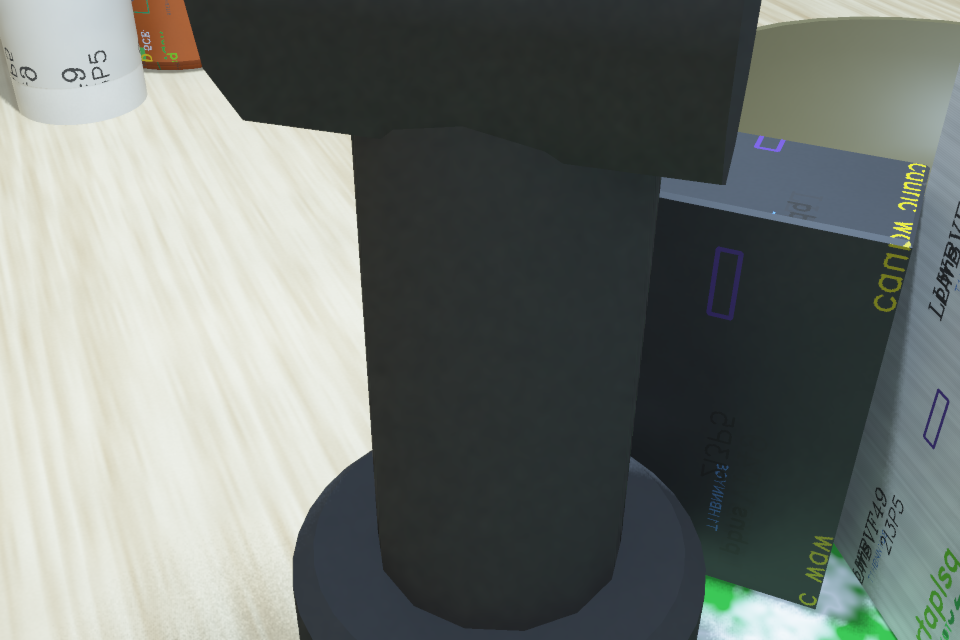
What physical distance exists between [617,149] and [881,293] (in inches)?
3.07

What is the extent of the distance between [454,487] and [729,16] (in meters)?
0.081

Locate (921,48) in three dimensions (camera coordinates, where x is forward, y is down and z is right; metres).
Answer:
(0.385, -0.096, 0.157)

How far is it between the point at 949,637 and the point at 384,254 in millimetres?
130

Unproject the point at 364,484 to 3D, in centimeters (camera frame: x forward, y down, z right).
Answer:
(20.1, 3.0, -2.1)

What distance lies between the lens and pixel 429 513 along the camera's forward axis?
16.3cm

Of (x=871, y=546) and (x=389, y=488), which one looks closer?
(x=389, y=488)

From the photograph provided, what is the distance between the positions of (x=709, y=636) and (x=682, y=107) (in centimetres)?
13.7

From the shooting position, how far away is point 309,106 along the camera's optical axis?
0.422ft

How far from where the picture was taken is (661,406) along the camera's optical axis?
20.9 cm

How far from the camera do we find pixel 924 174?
19.2cm

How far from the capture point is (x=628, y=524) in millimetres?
193

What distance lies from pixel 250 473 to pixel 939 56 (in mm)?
283

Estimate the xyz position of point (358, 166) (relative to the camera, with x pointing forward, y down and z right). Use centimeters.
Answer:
(14.0, -2.0, -1.6)

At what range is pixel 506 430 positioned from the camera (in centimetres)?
15.0

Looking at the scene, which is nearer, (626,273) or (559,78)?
(559,78)

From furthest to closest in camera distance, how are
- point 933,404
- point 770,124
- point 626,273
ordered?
1. point 770,124
2. point 933,404
3. point 626,273

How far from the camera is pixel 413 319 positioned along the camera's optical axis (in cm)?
14.4

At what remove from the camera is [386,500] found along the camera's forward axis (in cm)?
17.2

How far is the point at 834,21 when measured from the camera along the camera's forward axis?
38.4 cm

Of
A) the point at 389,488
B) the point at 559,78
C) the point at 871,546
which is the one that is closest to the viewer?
the point at 559,78

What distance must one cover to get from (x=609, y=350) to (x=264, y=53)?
6.0 cm

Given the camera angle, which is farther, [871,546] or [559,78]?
[871,546]
